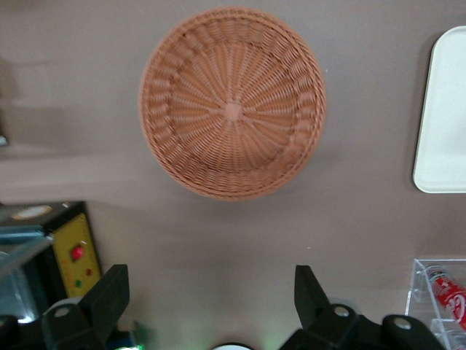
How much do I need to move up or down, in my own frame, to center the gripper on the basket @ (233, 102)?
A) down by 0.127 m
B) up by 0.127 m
B) up by 0.127 m
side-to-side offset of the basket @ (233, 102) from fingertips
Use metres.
right by 0.011 m
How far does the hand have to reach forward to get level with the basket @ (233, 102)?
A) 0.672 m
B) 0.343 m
B) 0.343 m
